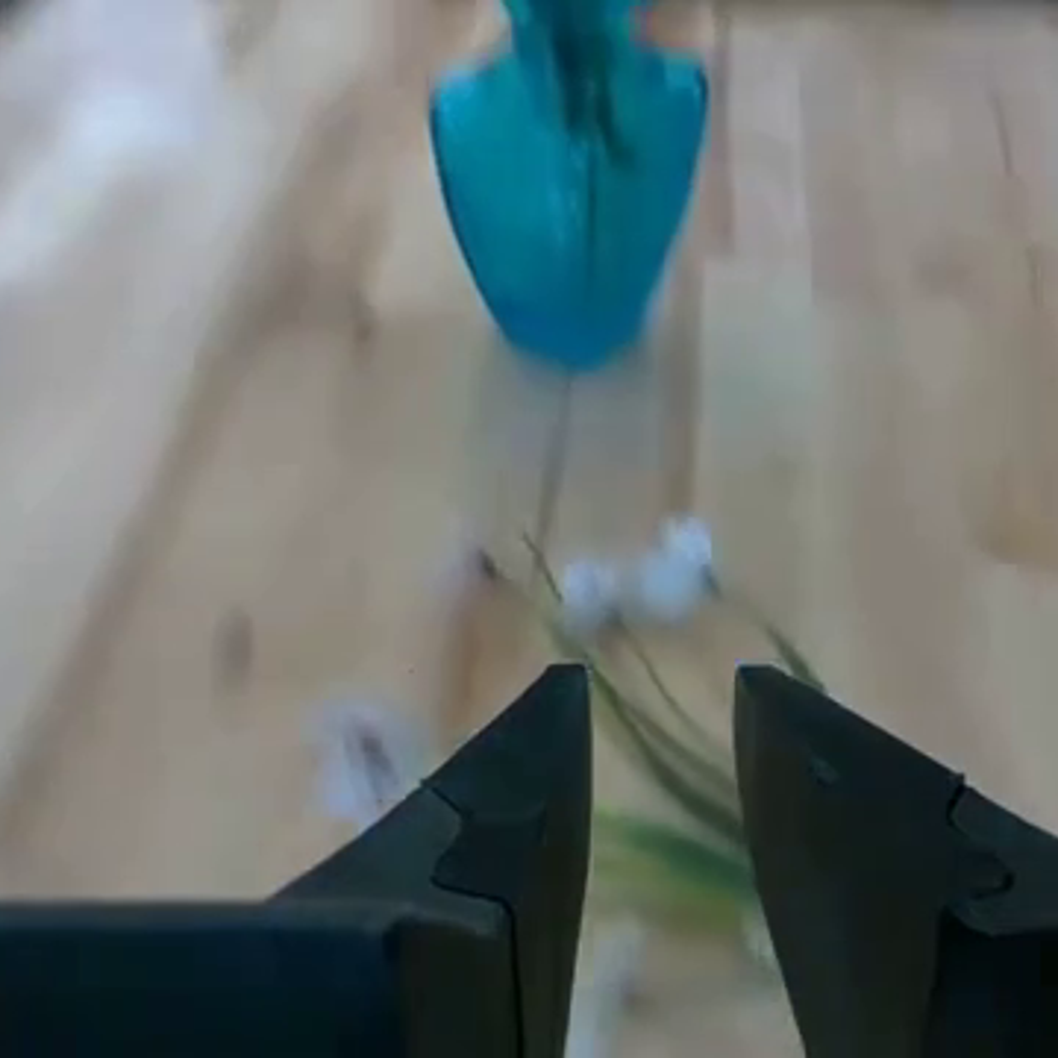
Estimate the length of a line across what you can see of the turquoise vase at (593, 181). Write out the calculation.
Real size ≈ 8.5 cm
Opposite edges: (432, 125), (682, 212)
Size in pixels = √((682 − 432)² + (212 − 125)²) = 265 px
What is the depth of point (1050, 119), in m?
0.45
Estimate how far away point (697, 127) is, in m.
0.30
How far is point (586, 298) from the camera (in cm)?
31.5
